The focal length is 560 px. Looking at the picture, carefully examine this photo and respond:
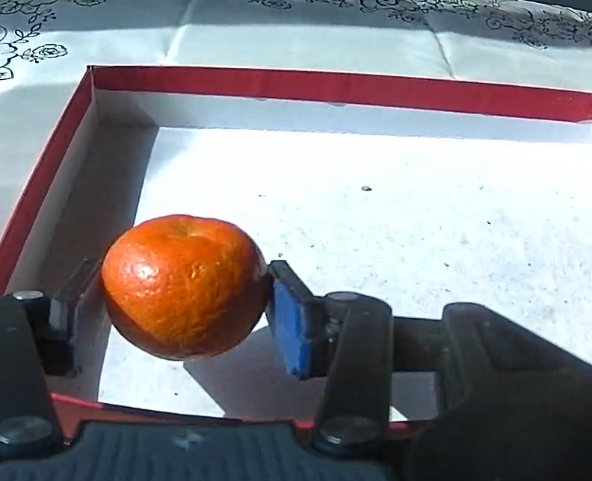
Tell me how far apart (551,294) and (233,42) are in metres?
0.27

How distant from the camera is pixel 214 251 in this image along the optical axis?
5.09 inches

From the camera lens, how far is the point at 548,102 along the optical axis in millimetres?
308

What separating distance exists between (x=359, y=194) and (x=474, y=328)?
0.575ft

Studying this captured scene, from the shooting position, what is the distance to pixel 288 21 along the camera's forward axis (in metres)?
0.41

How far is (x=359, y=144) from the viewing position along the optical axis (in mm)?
294

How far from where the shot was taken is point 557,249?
10.09 inches

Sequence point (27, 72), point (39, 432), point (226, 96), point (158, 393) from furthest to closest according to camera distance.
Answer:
point (27, 72)
point (226, 96)
point (158, 393)
point (39, 432)

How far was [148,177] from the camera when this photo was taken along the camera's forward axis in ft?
0.85

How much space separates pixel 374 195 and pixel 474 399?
0.20 m

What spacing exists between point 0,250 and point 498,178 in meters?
0.24

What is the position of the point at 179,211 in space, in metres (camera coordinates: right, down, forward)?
(-0.052, -0.013, 0.244)

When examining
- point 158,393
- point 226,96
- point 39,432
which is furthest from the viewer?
point 226,96

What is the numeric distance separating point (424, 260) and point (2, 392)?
0.653ft

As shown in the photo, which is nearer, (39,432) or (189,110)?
(39,432)

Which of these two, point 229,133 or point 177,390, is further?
point 229,133

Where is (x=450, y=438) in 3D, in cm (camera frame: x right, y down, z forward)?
(2.0, 2.5, 6.4)

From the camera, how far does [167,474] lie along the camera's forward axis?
58 mm

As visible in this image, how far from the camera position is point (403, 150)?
0.971 feet

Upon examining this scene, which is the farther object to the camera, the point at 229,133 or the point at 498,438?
the point at 229,133

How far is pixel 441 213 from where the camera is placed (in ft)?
0.87

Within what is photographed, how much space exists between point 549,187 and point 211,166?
0.611 ft

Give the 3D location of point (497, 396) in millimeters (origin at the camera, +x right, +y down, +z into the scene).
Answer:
(29, 22, 73)
